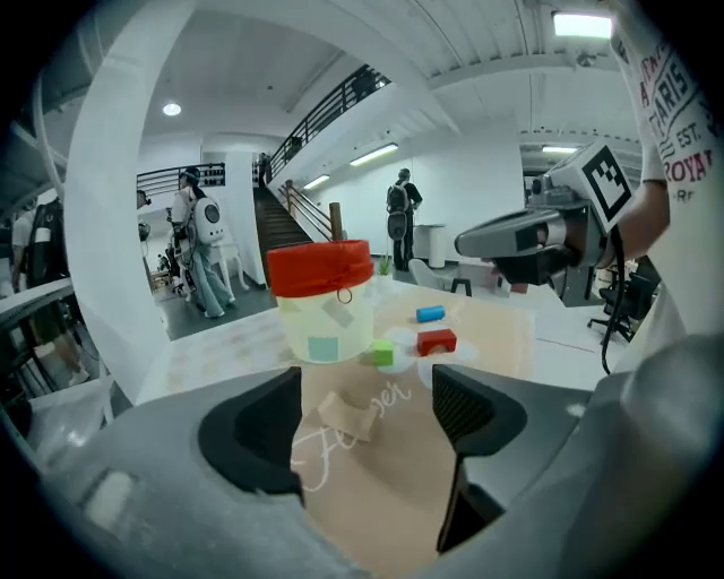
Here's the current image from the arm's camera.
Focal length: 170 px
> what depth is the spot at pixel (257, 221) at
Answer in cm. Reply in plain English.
Relative to the camera, the spot at pixel (257, 221) sits at a depth of 208.7 cm.
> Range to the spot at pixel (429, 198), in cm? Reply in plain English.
The range from the camera to the spot at pixel (429, 198) is 290.6 cm.
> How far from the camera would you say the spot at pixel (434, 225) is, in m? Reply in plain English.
The estimated depth of the spot at pixel (434, 225) from the camera is 2.634 m.
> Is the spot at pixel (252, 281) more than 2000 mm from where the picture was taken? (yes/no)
Yes
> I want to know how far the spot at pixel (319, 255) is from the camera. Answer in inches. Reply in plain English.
Measured from the camera, the spot at pixel (319, 255) is 8.5 in away.
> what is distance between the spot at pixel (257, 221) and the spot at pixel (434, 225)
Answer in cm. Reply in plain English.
The segment joining the spot at pixel (257, 221) and the spot at pixel (434, 225) has a length of 272.4 cm.
